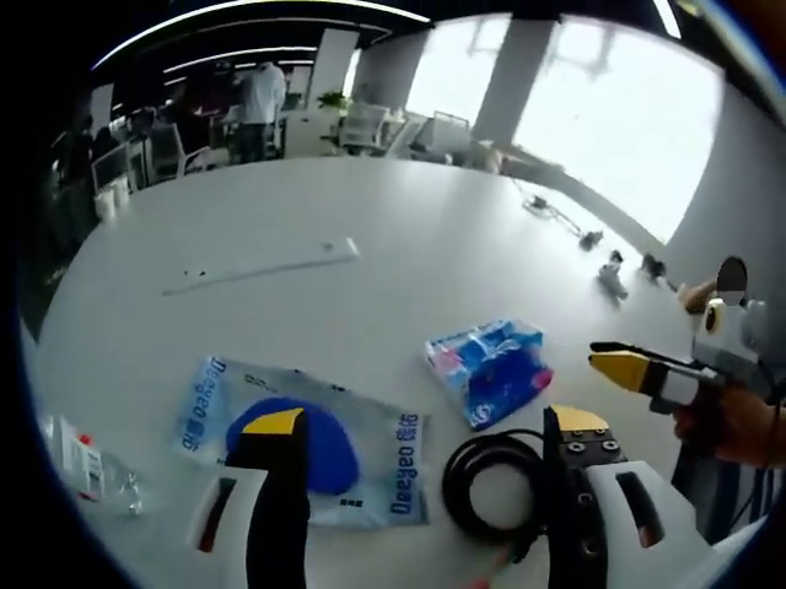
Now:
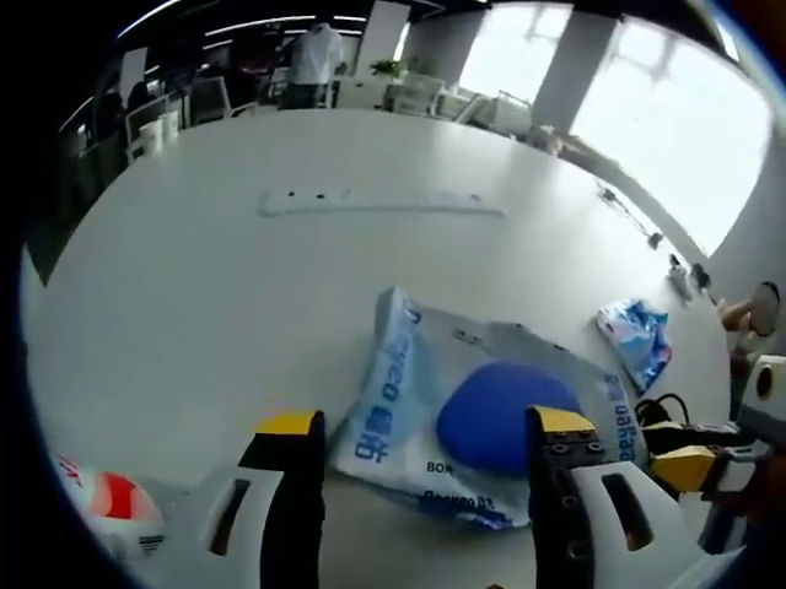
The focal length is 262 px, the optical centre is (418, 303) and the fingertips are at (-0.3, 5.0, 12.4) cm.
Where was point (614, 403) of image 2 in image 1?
[401, 443]
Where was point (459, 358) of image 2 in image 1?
[245, 396]
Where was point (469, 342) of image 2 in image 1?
[256, 384]
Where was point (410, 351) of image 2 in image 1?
[214, 392]
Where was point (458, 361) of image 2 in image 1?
[244, 398]
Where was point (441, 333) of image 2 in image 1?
[237, 378]
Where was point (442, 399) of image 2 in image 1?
[229, 422]
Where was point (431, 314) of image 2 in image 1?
[233, 365]
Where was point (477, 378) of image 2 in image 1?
[252, 411]
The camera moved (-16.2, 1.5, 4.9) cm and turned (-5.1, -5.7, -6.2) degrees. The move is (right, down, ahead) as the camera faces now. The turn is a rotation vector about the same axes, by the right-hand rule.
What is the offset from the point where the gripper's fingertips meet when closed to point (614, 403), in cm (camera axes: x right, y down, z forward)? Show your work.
Same point in image 1: (401, 443)
Lens distortion: too large to triangulate
Depth ≈ 15.4 cm
Right of the camera ≈ 15.7 cm
Down from the camera ≈ 8.0 cm
From the fingertips = (right, down, depth) - fingertips = (15.7, 8.0, 15.4) - (-0.3, 5.0, 12.4) = (16.0, 3.0, 3.0) cm
Would closing now pinch that exact spot? no
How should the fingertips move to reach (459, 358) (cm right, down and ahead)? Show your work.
Same point in image 1: (245, 396)
Lens distortion: too large to triangulate
Depth ≈ 15.1 cm
Right of the camera ≈ 2.5 cm
Down from the camera ≈ 3.3 cm
From the fingertips = (right, down, depth) - fingertips = (2.5, 3.3, 15.1) - (-0.3, 5.0, 12.4) = (2.8, -1.7, 2.7) cm
Would closing now pinch that exact spot? no
